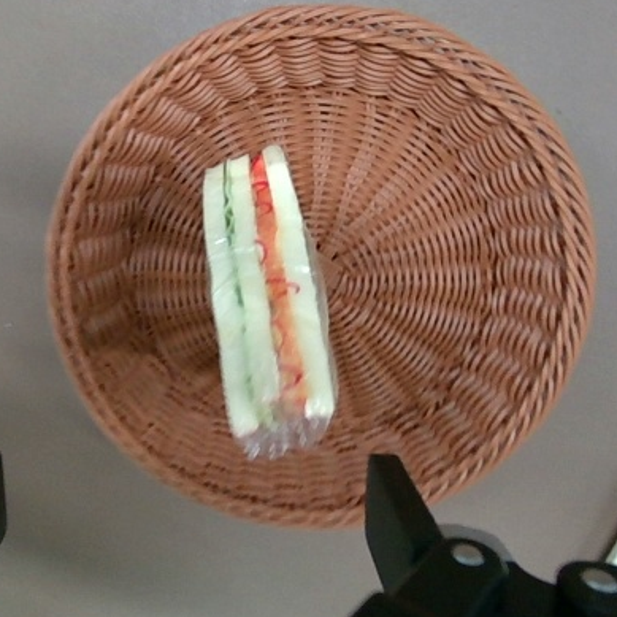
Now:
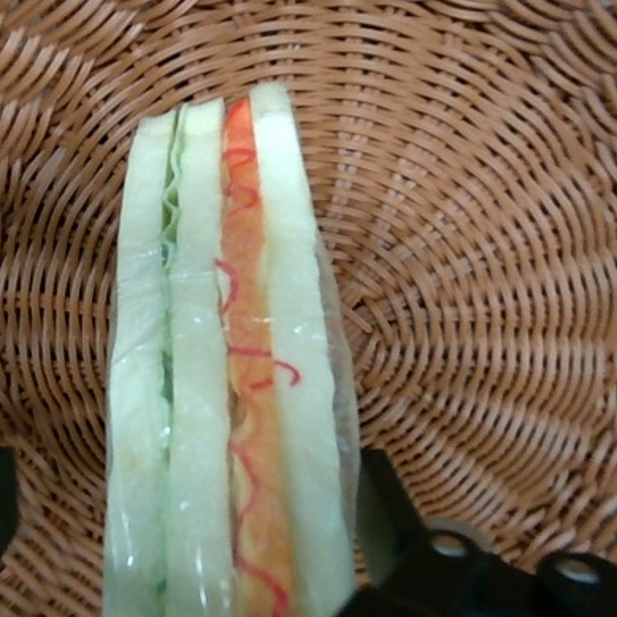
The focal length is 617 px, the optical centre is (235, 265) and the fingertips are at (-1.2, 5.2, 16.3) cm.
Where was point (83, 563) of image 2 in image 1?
[193, 423]
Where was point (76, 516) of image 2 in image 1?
[186, 398]
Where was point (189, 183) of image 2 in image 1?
[236, 202]
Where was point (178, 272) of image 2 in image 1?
[237, 247]
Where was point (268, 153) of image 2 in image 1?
[275, 183]
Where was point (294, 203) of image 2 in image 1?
[290, 208]
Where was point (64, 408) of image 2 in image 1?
[173, 335]
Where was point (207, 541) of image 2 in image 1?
[265, 359]
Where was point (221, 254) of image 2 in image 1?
[257, 237]
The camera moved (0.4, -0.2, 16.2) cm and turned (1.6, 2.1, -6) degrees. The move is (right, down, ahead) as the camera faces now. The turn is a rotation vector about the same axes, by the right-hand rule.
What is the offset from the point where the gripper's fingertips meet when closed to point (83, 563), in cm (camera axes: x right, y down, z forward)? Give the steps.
Same point in image 1: (193, 423)
Lens distortion: small
With the camera's turn undone = (193, 423) rotated by (-1.6, -2.1, 6) degrees = (152, 436)
Disparity in y = 436 - 563 = -127 px
Pixels from centre = 436 - 265 = 171 px
Depth = (focal length * move down - pixels from centre * move ahead) / disparity = (617 * (-0.2) - 171 * 16.2) / (-127) = (-123.4 - 2770.2) / (-127) = -2893.6 / (-127) = 22.8 cm
Right of the camera = (x - centre x) * depth / focal length = (83 - 235) * 22.8 / 617 = -5.6 cm
Down from the camera = (y - centre y) * depth / focal length = (563 - 265) * 22.8 / 617 = 11.0 cm
From the fingertips = (right, down, depth) - fingertips = (-5.6, 11.0, 22.8) - (-1.2, 5.2, 16.3) = (-4.4, 5.8, 6.5) cm
Between the fingers? no
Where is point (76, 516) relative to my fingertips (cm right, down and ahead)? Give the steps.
Same point in image 1: (186, 398)
Lens distortion: small
With the camera's turn undone = (186, 398) rotated by (-1.6, -2.1, 6) degrees = (148, 410)
Disparity in y = 410 - 516 = -106 px
Pixels from centre = 410 - 265 = 145 px
Depth = (focal length * move down - pixels from centre * move ahead) / disparity = (617 * (-0.2) - 145 * 16.2) / (-106) = (-123.4 - 2349) / (-106) = -2472.4 / (-106) = 23.3 cm
Right of the camera = (x - centre x) * depth / focal length = (76 - 235) * 23.3 / 617 = -6.0 cm
Down from the camera = (y - centre y) * depth / focal length = (516 - 265) * 23.3 / 617 = 9.5 cm
From the fingertips = (right, down, depth) - fingertips = (-6.0, 9.5, 23.3) - (-1.2, 5.2, 16.3) = (-4.8, 4.3, 7.0) cm
Between the fingers? no
